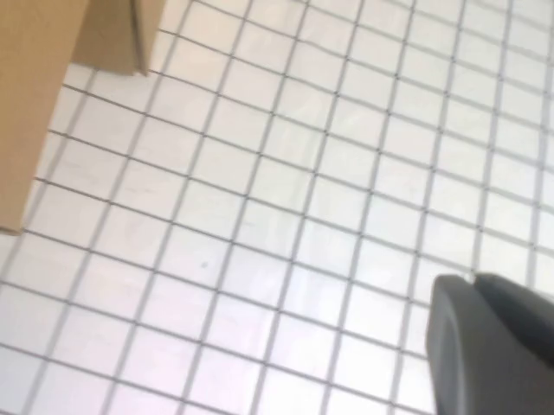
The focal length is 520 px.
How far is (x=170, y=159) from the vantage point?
1.343ft

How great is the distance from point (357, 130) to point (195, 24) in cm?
16.5

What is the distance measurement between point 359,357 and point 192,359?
0.396 ft

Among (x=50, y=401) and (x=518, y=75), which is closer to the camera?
(x=50, y=401)

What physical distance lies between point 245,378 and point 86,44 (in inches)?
10.49

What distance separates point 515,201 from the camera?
0.442 metres

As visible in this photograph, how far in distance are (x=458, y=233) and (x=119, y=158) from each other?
10.84 inches

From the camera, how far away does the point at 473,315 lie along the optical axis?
0.094 m

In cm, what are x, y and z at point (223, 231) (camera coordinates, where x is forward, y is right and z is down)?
(39.8, -3.5, 1.4)

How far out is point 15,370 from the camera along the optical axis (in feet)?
1.150

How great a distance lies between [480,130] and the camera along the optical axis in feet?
1.507

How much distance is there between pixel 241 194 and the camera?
409 millimetres

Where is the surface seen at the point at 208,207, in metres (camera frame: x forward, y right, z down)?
(0.402, -0.048, -0.005)

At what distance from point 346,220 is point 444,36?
0.209 meters

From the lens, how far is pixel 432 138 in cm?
45.0

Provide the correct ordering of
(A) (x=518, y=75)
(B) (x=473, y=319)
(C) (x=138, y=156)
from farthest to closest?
(A) (x=518, y=75)
(C) (x=138, y=156)
(B) (x=473, y=319)

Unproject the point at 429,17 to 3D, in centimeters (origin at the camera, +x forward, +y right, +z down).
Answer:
(49.0, 14.8, -18.2)

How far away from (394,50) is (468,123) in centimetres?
9.2

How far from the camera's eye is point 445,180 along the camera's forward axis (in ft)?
1.440

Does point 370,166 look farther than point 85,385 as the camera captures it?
Yes

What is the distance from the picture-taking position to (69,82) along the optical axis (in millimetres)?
415

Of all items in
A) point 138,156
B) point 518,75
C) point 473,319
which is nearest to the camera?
point 473,319
